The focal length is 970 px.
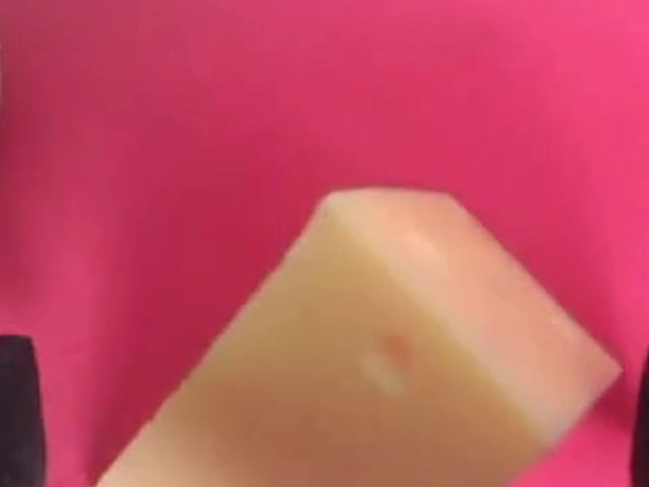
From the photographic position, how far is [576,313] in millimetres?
136

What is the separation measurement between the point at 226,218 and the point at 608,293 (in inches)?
2.15

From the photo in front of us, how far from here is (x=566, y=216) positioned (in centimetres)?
13.7

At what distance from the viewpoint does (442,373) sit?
0.096 meters

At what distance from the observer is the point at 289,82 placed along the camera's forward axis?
14.4 centimetres

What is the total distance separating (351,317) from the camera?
3.94 inches

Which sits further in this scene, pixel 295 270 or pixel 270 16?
pixel 270 16

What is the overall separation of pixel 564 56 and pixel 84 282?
0.253 feet

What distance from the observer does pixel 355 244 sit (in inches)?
3.87

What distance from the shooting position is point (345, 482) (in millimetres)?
105

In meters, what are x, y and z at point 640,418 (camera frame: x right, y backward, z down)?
(0.037, -0.116, 0.020)

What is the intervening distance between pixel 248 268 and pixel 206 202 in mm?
12

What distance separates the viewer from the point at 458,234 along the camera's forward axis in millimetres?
119

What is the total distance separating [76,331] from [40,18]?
4.9 cm

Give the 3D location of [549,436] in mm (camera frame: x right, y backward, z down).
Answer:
(21, -94, 18)

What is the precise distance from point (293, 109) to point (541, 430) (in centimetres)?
6.7

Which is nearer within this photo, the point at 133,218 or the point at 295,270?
the point at 295,270

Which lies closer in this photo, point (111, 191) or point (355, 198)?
point (355, 198)

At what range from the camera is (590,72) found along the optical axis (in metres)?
0.139

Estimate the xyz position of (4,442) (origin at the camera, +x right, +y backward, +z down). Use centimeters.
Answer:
(-3.3, -10.6, 2.1)

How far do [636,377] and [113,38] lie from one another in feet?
0.296
